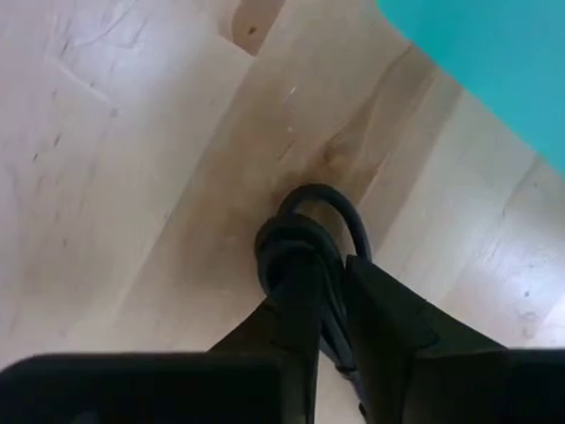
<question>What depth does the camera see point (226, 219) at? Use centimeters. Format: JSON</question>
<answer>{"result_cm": 11.0}</answer>
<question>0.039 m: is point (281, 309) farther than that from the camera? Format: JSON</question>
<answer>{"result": true}</answer>
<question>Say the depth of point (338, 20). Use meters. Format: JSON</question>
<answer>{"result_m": 0.099}</answer>
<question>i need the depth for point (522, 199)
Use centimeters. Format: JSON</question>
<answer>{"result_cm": 11.5}</answer>
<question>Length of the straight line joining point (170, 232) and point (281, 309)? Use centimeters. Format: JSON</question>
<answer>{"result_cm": 5.2}</answer>
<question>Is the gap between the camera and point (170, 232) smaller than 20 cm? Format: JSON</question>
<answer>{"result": true}</answer>
